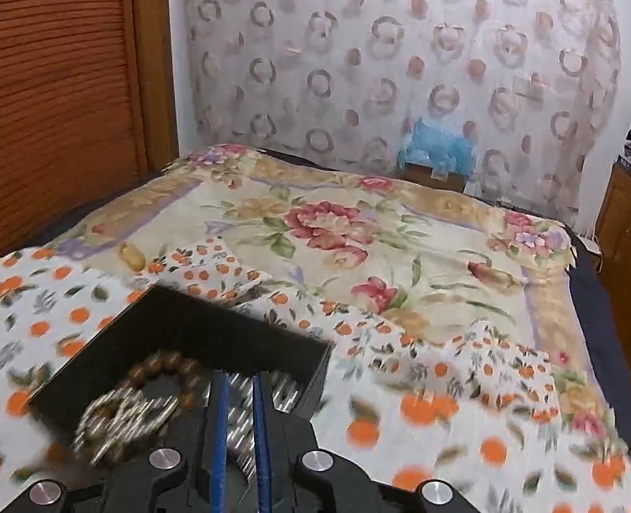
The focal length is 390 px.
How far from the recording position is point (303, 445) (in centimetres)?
8.5

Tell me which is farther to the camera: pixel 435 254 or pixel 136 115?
pixel 136 115

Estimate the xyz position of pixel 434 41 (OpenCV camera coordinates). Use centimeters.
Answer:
(62.1, -103.8, 160.5)

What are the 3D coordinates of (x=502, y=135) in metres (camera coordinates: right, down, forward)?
(0.956, -0.607, 1.706)

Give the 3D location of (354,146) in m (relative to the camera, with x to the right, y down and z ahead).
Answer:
(0.223, -0.585, 1.997)

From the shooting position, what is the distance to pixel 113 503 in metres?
0.055

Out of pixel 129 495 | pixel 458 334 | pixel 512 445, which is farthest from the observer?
pixel 458 334

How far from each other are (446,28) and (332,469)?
6.506 ft

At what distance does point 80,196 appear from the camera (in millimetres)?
988

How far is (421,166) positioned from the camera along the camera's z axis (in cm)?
175.8

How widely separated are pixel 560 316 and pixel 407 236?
474 mm

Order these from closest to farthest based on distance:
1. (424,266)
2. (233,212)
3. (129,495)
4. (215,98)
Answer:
(129,495)
(424,266)
(233,212)
(215,98)

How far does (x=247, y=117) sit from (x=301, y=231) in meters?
1.319

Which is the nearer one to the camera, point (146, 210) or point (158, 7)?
point (146, 210)

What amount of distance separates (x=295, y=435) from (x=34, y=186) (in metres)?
1.053

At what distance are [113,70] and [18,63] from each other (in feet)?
1.200

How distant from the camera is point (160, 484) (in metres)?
0.064

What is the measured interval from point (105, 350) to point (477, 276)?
88.6 centimetres

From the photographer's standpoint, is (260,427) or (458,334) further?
(458,334)

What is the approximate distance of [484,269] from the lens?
939 millimetres

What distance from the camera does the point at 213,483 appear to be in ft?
0.221

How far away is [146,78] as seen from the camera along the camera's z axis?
1141 millimetres

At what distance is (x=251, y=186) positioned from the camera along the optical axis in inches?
48.65
